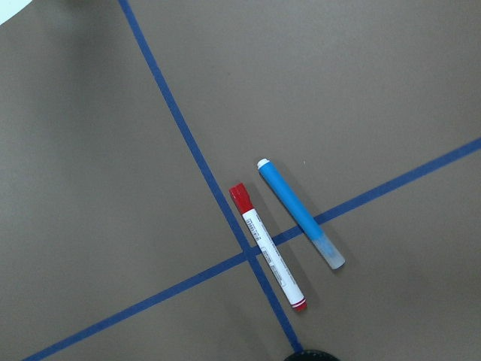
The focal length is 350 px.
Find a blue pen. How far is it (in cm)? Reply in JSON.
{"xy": [267, 171], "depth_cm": 35.7}
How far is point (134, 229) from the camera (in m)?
0.40
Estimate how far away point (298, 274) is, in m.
0.36
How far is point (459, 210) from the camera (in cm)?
33.0
